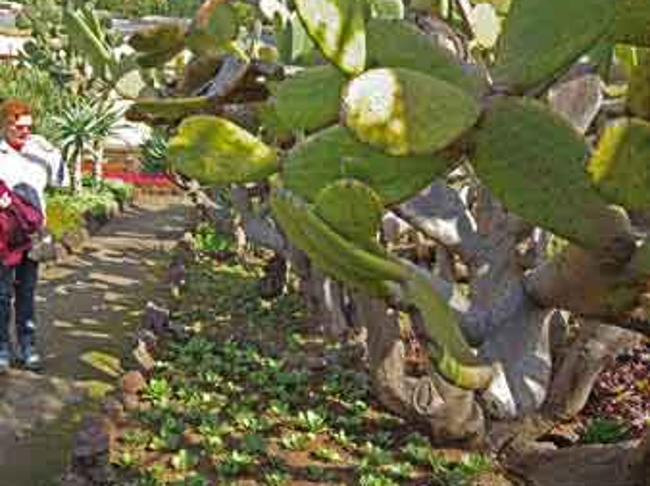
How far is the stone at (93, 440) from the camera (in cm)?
283.4
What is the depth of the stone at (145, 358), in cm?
414.8
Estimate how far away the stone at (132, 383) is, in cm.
381.5
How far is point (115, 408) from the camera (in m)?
3.48
